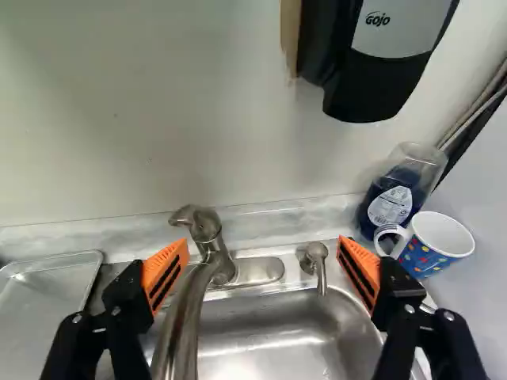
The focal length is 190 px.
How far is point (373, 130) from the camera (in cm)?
31.9
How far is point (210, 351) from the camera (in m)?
0.463
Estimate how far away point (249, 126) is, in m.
0.294
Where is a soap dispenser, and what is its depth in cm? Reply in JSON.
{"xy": [372, 87], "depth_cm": 18.0}
